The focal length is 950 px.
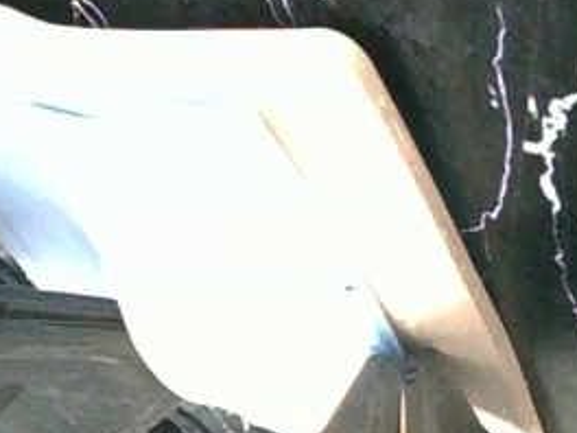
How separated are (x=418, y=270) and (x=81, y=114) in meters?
0.064

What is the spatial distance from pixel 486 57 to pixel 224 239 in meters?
0.068

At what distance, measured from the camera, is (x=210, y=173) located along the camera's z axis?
0.469ft

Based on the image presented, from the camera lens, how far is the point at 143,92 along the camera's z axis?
5.58 inches

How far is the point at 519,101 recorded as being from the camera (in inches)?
3.79

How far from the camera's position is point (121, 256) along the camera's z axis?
0.179m

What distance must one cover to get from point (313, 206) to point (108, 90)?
0.127 feet

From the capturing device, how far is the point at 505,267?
118 mm

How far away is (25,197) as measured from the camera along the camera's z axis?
0.643ft

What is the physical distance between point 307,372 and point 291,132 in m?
0.054

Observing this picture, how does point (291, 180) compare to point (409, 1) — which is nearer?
point (409, 1)

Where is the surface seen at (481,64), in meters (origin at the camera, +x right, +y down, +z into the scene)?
(0.020, -0.016, 0.097)

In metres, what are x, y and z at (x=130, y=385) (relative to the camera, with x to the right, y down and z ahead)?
(-0.029, 0.032, 0.185)

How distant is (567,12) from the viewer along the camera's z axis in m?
0.084

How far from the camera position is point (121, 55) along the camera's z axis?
0.459 ft

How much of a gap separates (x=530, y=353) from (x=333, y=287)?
0.031m

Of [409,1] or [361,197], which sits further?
[361,197]

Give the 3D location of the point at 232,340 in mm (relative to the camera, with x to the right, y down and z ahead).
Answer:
(-9, 22, 171)

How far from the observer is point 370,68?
109 mm

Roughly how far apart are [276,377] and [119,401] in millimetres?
35
